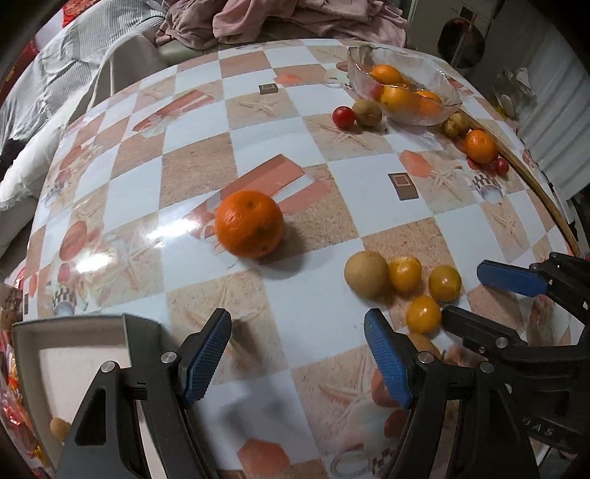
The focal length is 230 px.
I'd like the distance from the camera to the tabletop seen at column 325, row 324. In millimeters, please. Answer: 123 mm
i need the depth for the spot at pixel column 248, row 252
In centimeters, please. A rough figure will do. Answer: 12 cm
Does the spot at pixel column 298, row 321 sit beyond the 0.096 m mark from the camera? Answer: yes
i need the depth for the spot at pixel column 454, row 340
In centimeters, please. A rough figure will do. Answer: 12 cm
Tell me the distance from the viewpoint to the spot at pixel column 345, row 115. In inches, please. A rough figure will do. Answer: 6 in
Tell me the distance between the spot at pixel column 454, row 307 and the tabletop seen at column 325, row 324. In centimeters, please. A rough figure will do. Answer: 8 cm
